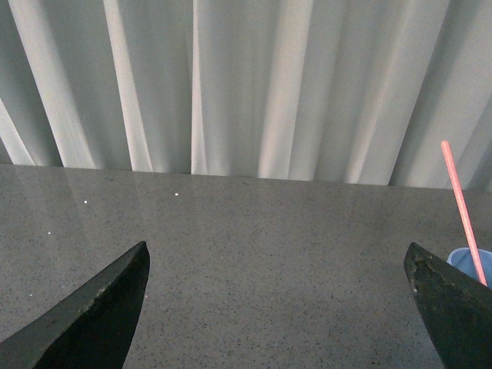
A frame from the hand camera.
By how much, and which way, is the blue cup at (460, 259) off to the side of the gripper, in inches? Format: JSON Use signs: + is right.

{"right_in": 9.5}

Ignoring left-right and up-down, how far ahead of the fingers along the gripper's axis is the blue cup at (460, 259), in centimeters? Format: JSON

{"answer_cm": 18.7}

